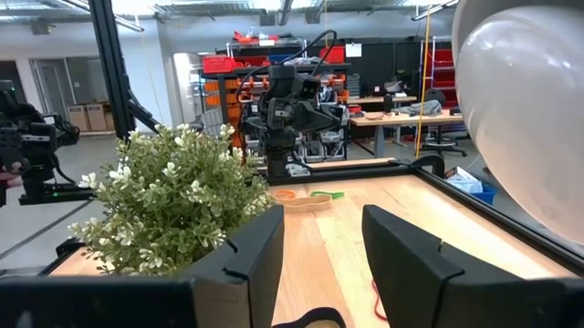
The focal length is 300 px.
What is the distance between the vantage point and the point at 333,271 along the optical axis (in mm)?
403

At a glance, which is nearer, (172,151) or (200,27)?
(172,151)

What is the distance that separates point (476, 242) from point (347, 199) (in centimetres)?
26.1

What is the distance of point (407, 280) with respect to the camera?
7.3cm

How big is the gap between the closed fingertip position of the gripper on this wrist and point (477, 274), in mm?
57

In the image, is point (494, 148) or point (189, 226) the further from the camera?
point (189, 226)

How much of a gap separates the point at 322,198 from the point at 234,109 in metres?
2.120

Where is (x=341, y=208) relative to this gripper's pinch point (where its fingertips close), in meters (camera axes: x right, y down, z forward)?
(0.089, 0.068, 0.494)

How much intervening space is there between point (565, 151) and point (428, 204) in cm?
57.2

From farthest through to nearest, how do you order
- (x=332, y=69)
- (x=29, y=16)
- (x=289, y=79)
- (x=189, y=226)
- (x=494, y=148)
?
(x=29, y=16) > (x=332, y=69) > (x=289, y=79) > (x=189, y=226) > (x=494, y=148)

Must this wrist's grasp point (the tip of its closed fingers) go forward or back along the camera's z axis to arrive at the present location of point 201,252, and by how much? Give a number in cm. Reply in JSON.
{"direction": "forward", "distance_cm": 8.3}

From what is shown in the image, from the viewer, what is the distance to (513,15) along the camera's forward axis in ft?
0.231

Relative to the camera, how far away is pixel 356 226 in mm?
527

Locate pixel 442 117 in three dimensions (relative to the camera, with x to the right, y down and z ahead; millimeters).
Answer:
(1207, -396, 2376)

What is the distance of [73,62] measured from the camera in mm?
4690

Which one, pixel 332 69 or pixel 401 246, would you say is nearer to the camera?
pixel 401 246

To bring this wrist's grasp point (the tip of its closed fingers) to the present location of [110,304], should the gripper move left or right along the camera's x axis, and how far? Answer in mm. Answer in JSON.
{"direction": "left", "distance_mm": 33}

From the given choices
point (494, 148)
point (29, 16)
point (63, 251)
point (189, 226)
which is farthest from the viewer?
point (29, 16)

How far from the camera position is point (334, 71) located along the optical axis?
2281 millimetres

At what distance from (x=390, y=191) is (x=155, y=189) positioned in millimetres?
584

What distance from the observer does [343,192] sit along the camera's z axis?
2.248ft

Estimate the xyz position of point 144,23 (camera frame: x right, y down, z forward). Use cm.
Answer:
(-225.5, -217.2, 444.5)

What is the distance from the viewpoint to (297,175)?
30.40 inches

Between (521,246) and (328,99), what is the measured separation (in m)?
1.934

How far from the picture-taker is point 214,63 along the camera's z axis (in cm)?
255.0

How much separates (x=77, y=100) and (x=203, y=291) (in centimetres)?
609.9

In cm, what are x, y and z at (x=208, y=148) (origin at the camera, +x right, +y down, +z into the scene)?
(-6.0, -1.2, 21.1)
